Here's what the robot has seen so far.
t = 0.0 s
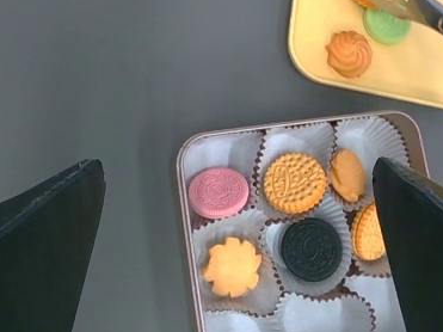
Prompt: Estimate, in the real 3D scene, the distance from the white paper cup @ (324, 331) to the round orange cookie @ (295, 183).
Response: It comes to 10.9 centimetres.

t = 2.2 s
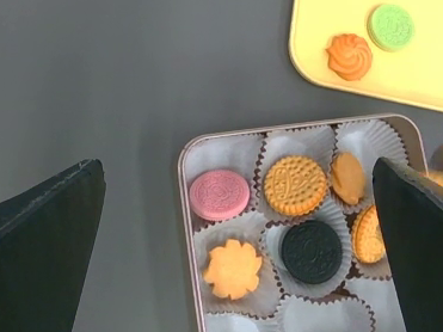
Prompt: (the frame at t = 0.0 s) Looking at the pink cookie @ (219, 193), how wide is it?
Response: That'd be about 4.4 centimetres.

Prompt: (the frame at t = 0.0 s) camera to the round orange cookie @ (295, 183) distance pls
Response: I'd say 35.0 centimetres.

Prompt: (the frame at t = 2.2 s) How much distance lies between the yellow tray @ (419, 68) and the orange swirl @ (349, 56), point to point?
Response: Roughly 7.8 centimetres.

